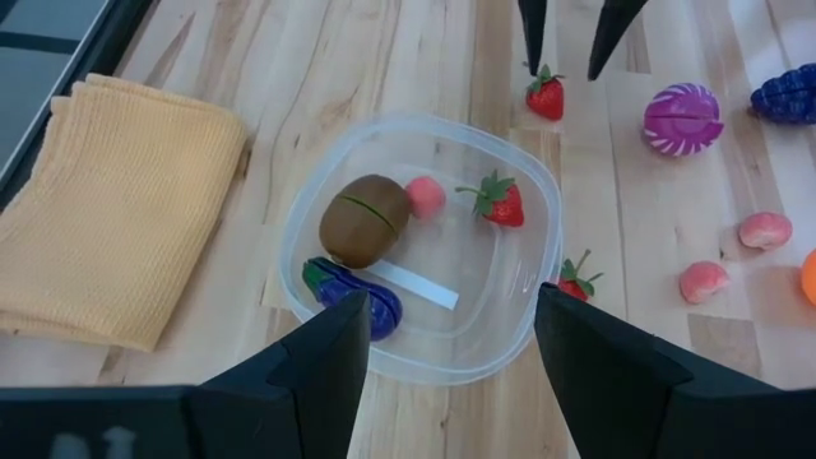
Query: which one's farther from the fingertips, the brown kiwi located at (366, 216) or the tupperware located at (486, 262)?
Result: the tupperware
Query: To place the red strawberry located at (545, 91) at the brown kiwi located at (366, 216), would a person move it down or up in the picture?
Result: down
Query: Would going 10 cm forward leave the gripper's fingertips short of the red strawberry located at (545, 91)? (yes/no)
Result: yes
Query: With the red strawberry located at (545, 91) as the goal, is the required motion of the brown kiwi located at (366, 216) to the left or to the right in the image?
Result: right
